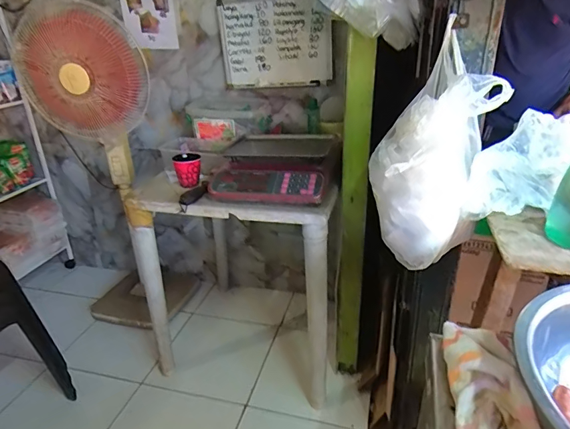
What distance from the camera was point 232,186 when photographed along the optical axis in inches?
42.83

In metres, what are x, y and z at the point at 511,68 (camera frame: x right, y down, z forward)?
(0.916, -0.591, 1.639)

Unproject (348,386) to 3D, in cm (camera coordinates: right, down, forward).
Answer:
(21.8, 58.5, 138.1)

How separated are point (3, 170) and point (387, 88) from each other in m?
1.563

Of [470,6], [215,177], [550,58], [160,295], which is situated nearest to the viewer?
[470,6]

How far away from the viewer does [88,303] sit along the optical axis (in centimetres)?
170.8

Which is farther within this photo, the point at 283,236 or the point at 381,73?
the point at 283,236

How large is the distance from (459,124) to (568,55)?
124.3cm

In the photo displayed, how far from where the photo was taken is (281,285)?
1.829 meters

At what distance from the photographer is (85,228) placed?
6.321 feet

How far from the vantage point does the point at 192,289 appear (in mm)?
1807

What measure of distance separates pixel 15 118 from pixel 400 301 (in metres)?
1.739

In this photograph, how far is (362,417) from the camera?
1281 millimetres

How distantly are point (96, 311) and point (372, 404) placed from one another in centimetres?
114.9

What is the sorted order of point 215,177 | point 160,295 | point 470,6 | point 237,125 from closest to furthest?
point 470,6
point 215,177
point 160,295
point 237,125

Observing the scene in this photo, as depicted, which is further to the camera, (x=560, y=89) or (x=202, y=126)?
(x=560, y=89)

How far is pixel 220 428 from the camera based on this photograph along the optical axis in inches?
48.40

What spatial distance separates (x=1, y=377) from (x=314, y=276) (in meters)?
1.193

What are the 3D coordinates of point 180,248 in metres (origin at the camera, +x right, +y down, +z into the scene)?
(-0.482, 0.157, 1.877)

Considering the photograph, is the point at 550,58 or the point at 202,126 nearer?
the point at 202,126

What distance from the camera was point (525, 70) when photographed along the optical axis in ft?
5.322

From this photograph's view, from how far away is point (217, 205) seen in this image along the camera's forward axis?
1081 mm

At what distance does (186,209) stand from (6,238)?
1.145 meters
